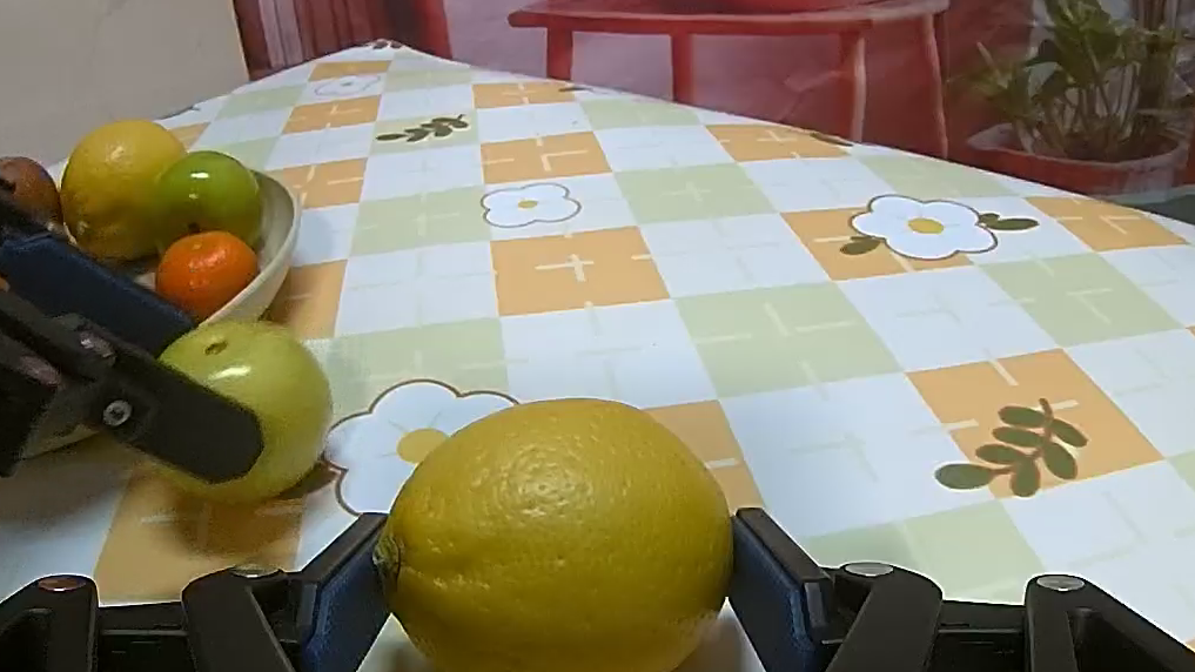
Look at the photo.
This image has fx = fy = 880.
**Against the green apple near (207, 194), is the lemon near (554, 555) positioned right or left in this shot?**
right

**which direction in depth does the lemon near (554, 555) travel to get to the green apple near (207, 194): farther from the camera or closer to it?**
farther

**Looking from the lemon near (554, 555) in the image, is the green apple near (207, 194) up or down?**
up

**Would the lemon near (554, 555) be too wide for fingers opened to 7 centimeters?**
no

